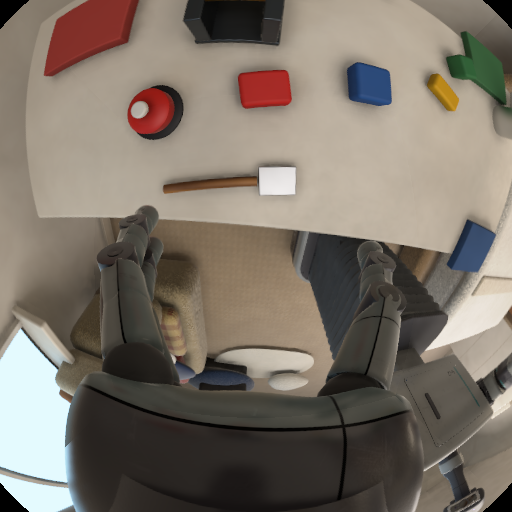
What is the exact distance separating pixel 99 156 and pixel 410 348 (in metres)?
0.987

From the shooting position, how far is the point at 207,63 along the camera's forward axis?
22.8cm

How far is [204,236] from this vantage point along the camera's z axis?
4.258 ft

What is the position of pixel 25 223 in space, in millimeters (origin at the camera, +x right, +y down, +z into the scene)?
(-1050, -148, 501)

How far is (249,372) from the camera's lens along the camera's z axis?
216.2 cm

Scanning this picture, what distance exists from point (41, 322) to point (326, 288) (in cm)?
118.6

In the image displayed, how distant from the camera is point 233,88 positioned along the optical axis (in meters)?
0.257

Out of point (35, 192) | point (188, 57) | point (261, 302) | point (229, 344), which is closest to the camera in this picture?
point (188, 57)

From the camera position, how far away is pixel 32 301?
0.555m

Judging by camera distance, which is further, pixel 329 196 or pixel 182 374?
pixel 182 374

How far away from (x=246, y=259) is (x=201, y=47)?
1240 millimetres

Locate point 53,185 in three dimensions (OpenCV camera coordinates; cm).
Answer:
(-51.2, -17.8, 31.8)

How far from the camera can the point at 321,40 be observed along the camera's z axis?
7.80 inches

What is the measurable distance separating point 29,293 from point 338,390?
1.217 meters

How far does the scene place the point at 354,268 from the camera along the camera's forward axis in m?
0.662

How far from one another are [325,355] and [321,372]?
1.603 ft

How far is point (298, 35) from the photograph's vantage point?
0.644 feet

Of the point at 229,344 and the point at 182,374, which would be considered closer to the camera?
the point at 182,374

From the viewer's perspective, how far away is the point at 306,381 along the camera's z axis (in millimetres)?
2053

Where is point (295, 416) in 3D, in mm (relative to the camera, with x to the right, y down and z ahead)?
(7, 27, 27)

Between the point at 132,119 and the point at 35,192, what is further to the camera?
the point at 35,192

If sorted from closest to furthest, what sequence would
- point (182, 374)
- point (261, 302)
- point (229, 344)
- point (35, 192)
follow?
point (35, 192), point (182, 374), point (261, 302), point (229, 344)

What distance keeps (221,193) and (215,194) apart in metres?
0.011
